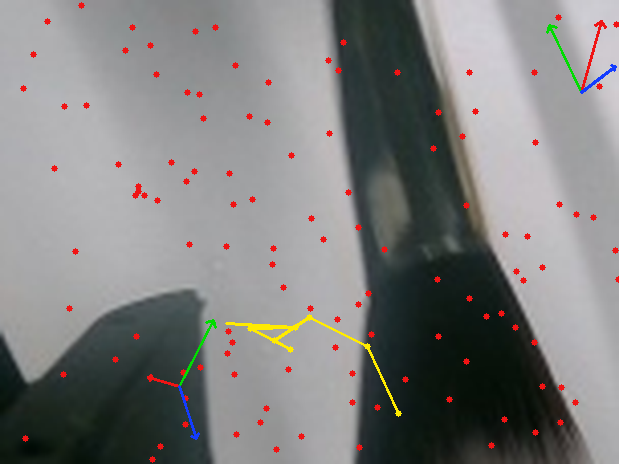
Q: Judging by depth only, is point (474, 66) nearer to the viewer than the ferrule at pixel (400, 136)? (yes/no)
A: no
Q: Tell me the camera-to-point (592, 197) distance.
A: It's 200 millimeters away.
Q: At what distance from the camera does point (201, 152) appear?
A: I'd say 212 millimeters.
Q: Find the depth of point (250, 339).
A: The camera is 215 millimeters from point (250, 339).
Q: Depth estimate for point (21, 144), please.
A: Point (21, 144) sits about 219 millimeters away.
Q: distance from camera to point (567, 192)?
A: Approximately 201 millimeters.
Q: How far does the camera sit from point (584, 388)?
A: The camera is 204 millimeters from point (584, 388).
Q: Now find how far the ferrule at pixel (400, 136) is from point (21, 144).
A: Just about 142 millimeters.
